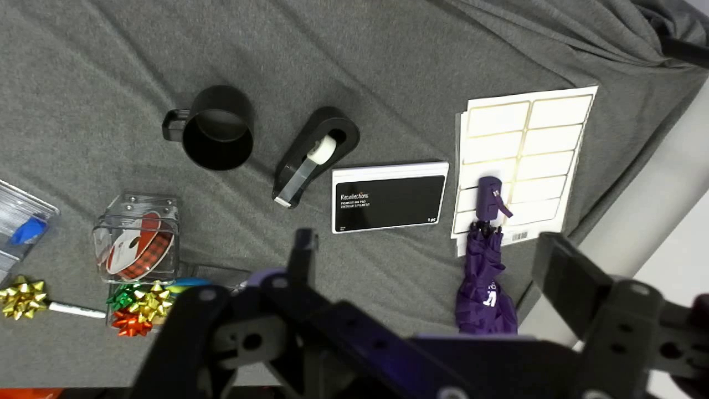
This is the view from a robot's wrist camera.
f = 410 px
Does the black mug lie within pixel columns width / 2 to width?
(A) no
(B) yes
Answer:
A
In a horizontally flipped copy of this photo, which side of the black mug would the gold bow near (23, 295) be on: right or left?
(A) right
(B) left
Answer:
A
